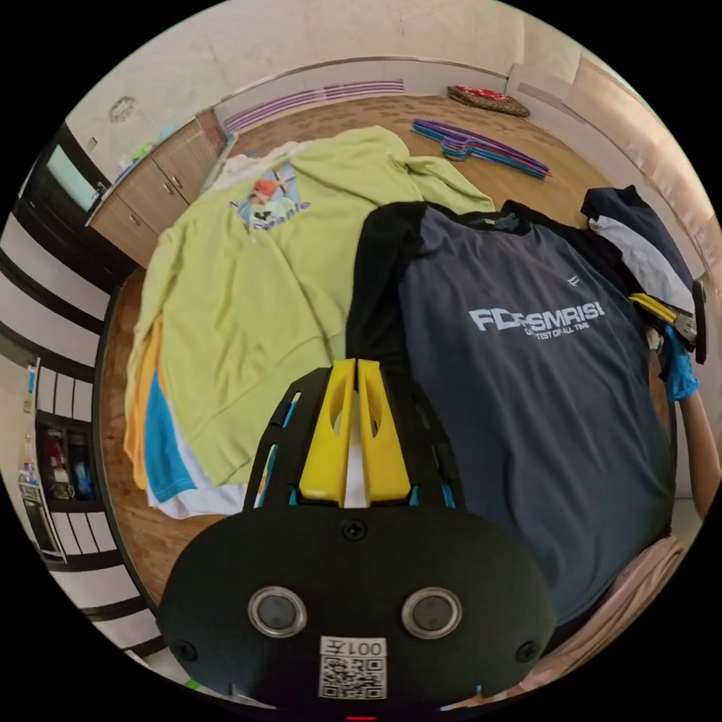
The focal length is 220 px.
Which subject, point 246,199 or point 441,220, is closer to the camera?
point 441,220

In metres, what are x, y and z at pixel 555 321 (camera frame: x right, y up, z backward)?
(0.249, 0.052, -0.208)

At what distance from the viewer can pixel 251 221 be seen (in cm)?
26.2

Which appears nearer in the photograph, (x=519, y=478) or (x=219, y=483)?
(x=519, y=478)

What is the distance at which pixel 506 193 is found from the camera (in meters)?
0.326

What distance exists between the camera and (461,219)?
10.62 inches

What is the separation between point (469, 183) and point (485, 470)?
47.0cm

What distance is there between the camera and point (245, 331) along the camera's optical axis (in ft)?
0.792

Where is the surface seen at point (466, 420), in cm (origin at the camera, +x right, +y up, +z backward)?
(9.9, -5.6, -18.3)

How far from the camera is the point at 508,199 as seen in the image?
29.7 cm

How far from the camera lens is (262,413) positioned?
0.720 ft

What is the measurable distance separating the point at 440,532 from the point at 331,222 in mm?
310

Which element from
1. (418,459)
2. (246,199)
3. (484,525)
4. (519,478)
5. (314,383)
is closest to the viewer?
(484,525)

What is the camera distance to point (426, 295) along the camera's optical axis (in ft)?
0.676

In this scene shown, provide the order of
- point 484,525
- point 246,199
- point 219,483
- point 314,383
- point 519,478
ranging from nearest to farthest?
1. point 484,525
2. point 314,383
3. point 519,478
4. point 219,483
5. point 246,199

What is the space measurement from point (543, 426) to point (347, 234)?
1.037ft

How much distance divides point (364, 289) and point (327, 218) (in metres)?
0.146

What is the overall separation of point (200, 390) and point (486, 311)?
345 mm

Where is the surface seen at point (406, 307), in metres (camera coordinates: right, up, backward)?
(0.043, 0.052, -0.201)

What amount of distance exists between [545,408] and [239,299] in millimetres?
393

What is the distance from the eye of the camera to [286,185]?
277 millimetres

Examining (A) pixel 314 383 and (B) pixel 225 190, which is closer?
(A) pixel 314 383

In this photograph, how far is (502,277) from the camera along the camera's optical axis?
0.230m
